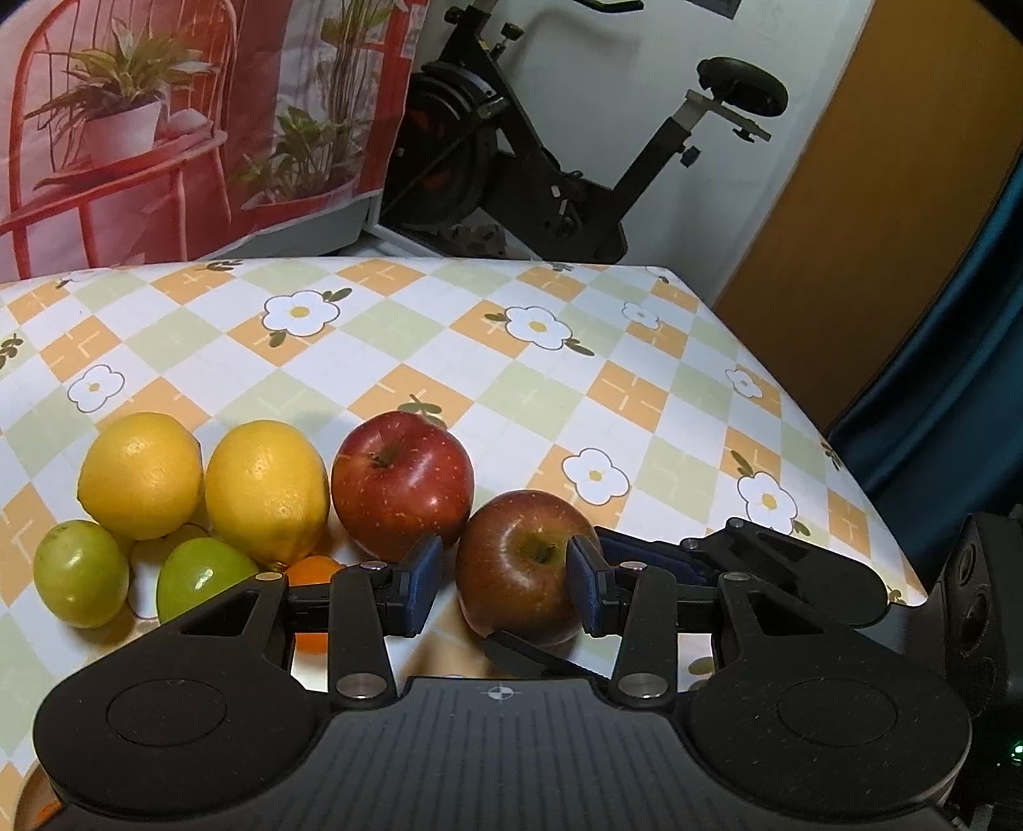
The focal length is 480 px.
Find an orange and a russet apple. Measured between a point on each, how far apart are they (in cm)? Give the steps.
Orange: pixel (314, 569), depth ≈ 16.9 cm
Russet apple: pixel (509, 566), depth ≈ 17.0 cm
Gap across the image ≈ 7.5 cm
Depth gap = 17.0 - 16.9 = 0.1 cm
Straight-line distance = √(gap across the image² + depth gap²) = √(7.5² + 0.1²) = 7.5 cm
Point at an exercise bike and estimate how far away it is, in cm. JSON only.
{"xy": [449, 169], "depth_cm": 111.8}
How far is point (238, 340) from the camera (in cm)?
27.9
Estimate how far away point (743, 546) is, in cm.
18.5
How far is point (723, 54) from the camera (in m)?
0.834
